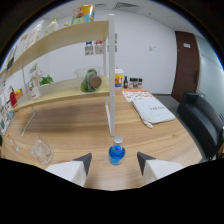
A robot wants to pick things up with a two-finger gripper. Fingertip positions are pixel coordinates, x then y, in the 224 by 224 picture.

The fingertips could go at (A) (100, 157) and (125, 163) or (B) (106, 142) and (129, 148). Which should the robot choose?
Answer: B

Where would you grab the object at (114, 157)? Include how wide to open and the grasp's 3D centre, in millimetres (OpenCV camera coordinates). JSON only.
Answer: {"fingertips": [[107, 144], [127, 151]], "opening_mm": 48, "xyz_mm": [11, 76, 176]}

